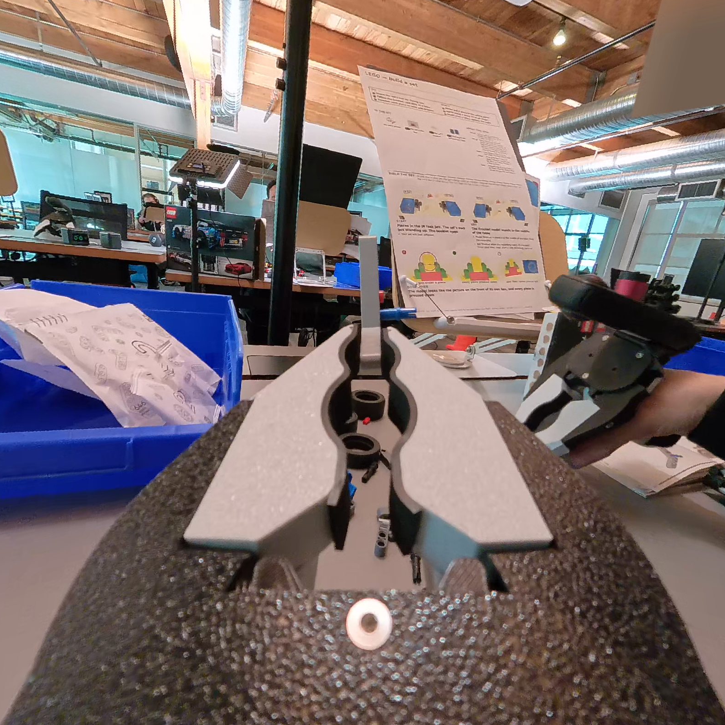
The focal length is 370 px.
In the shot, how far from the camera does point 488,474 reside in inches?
2.96

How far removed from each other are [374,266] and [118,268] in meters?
1.704

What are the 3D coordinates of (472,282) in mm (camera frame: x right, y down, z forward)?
(173, -124, 574)

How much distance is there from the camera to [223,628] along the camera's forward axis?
4.9cm

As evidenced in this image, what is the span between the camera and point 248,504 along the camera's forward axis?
70 millimetres

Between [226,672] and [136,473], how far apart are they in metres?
0.250

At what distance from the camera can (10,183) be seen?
1.372 metres

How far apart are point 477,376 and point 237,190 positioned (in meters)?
1.364

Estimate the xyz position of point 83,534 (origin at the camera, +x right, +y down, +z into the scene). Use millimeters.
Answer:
(-168, 103, 225)

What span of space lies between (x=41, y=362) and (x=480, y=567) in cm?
35.1

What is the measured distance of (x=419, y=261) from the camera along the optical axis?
551mm

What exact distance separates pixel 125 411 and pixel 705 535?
18.62 inches

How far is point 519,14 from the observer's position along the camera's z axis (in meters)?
3.721

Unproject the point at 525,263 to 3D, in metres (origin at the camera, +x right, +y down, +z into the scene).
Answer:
(0.277, -0.167, 0.619)

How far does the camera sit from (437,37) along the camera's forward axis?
3.924 metres

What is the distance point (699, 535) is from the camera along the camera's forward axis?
28.8 centimetres

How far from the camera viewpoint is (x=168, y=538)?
0.064 meters

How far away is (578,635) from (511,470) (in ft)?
0.103
